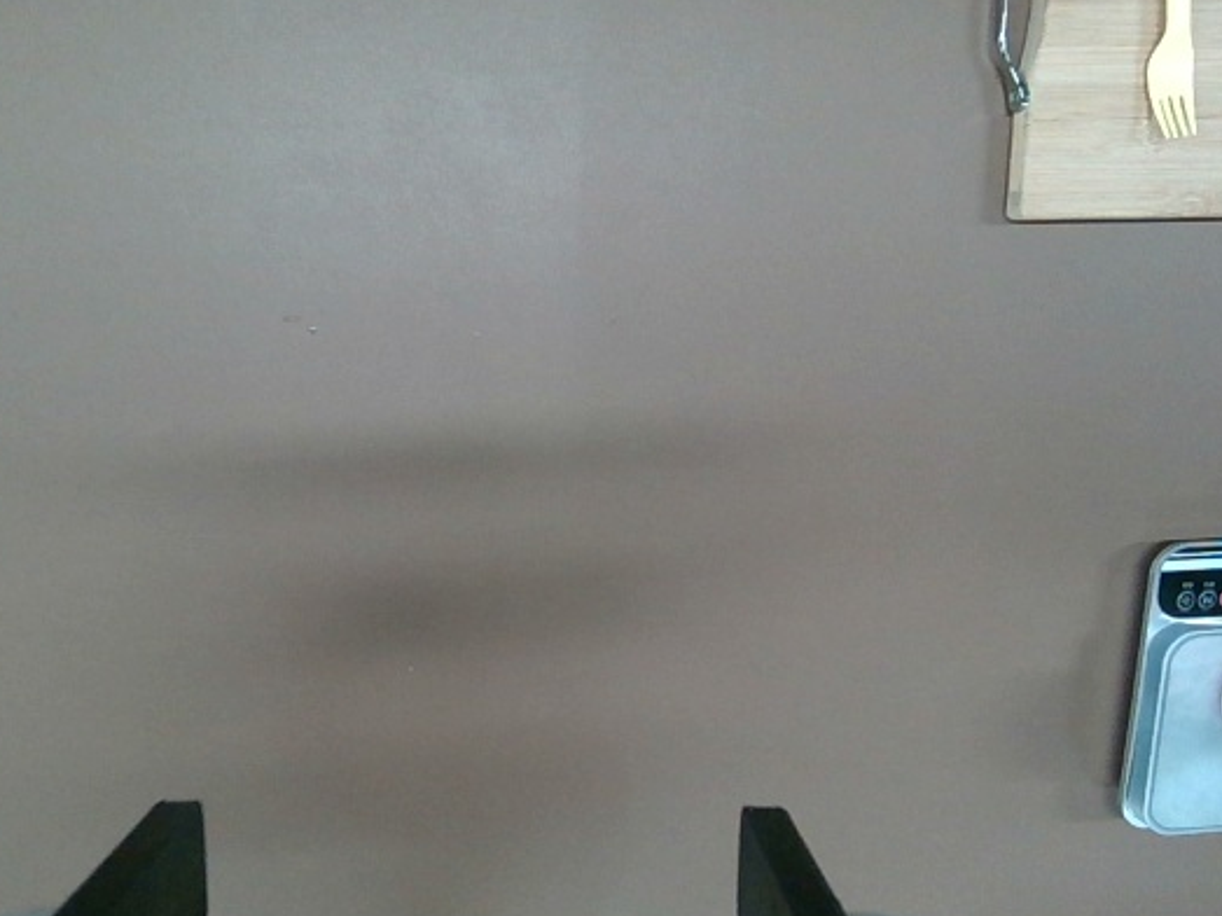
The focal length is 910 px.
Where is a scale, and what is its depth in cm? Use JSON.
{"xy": [1197, 765], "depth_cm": 58.6}
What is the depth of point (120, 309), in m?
0.51
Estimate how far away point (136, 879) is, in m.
0.12
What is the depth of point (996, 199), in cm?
53.0
